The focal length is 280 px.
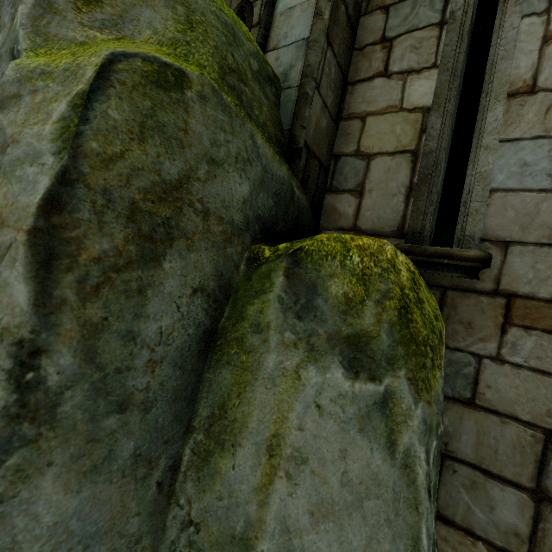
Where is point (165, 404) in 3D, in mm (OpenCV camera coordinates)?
(-364, 420, 905)

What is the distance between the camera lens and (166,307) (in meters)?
0.90

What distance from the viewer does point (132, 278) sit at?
0.82 meters

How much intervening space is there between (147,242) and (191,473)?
79 centimetres

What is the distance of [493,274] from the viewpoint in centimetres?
152

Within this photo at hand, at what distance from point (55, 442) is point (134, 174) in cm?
75

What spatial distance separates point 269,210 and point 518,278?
1372 millimetres

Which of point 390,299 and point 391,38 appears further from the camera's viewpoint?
point 391,38

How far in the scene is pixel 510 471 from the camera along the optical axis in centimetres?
134

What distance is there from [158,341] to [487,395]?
1.64 meters

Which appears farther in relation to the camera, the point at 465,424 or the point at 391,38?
the point at 391,38

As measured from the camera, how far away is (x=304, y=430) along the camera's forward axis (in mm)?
886

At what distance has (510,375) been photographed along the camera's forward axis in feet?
4.66

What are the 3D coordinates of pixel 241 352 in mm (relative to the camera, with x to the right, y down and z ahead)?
(-130, 284, 1025)

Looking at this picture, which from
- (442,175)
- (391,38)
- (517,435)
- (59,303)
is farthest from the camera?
(391,38)

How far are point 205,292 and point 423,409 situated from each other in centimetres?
88

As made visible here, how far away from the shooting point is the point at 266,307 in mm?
1052

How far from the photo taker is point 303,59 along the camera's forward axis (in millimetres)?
1854

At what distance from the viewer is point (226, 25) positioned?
4.63 feet

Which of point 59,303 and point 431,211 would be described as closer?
point 59,303

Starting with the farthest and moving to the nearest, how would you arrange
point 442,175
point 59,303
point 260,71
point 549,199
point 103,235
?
point 442,175 → point 260,71 → point 549,199 → point 103,235 → point 59,303

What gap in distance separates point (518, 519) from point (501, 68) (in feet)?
7.90

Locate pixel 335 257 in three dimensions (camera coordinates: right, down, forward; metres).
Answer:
(0.25, -0.08, 1.16)
